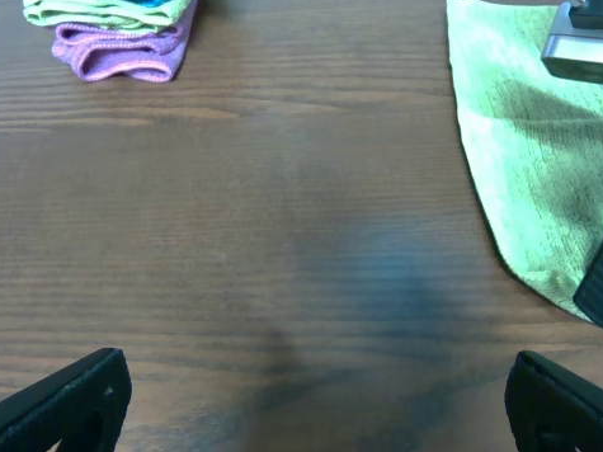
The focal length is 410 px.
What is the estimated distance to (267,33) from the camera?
35.6 cm

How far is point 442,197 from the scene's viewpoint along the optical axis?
0.806ft

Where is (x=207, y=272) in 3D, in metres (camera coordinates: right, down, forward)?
(-0.051, 0.025, 0.227)

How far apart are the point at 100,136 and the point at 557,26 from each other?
11.03 inches

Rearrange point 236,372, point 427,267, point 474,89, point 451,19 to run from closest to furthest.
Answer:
point 236,372 → point 427,267 → point 474,89 → point 451,19

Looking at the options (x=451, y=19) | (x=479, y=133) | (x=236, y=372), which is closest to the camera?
(x=236, y=372)

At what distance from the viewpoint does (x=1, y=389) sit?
0.198 m

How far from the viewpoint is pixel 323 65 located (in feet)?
1.071

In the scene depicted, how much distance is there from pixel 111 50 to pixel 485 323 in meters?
0.324

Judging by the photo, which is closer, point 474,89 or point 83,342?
point 83,342

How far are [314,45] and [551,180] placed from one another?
0.693 ft

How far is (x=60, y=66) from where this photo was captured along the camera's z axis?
1.137ft

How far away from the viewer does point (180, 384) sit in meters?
0.194

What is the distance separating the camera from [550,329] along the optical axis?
196mm

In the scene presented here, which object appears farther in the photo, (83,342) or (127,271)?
(127,271)

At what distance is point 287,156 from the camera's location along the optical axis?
27.2 cm

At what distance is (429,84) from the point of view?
306mm

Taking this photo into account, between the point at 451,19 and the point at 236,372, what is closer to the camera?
the point at 236,372

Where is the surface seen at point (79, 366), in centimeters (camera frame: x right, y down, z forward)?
(-4.4, 2.8, 8.2)

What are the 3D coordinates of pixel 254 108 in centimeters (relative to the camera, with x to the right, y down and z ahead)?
(-3.4, -8.5, 30.1)

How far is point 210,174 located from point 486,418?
20.3 cm

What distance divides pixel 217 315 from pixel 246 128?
0.137 meters

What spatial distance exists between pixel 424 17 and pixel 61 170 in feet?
1.037
